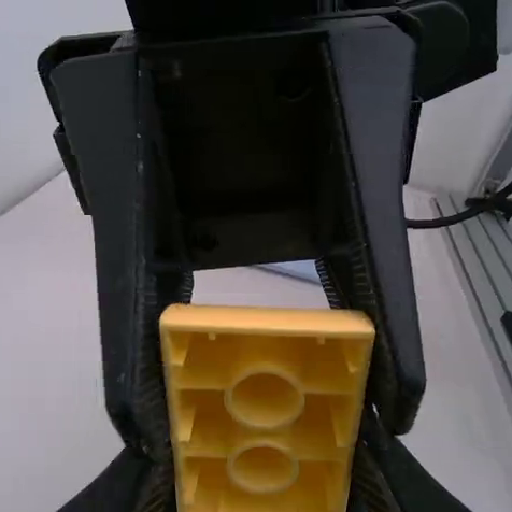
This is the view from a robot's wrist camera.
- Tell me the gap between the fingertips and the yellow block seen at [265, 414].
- about 1.1 inches
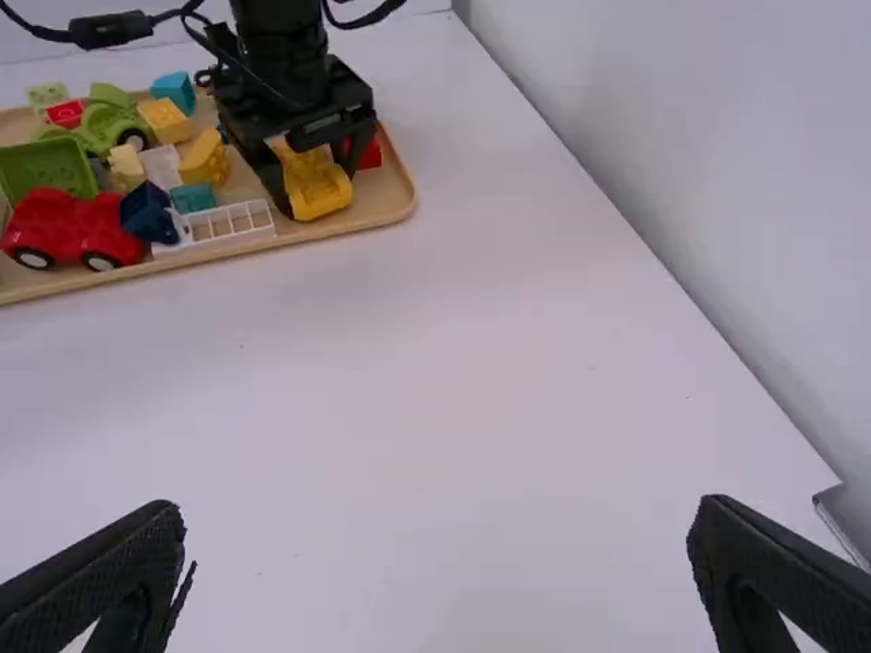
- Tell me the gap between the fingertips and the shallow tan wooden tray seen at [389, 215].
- about 15.6 inches
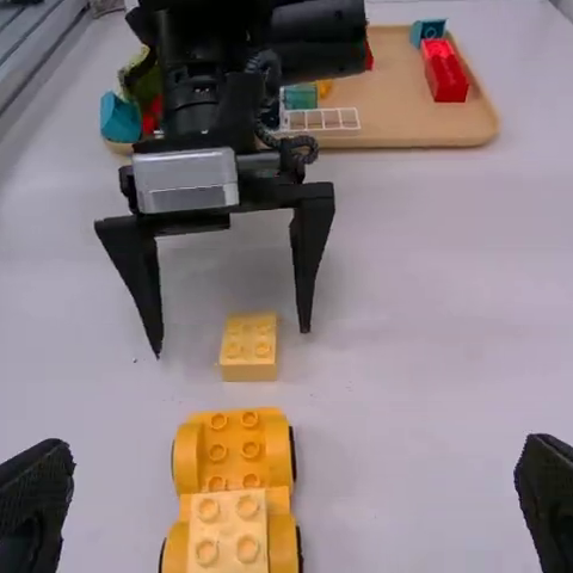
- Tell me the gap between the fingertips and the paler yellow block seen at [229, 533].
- about 4.5 inches
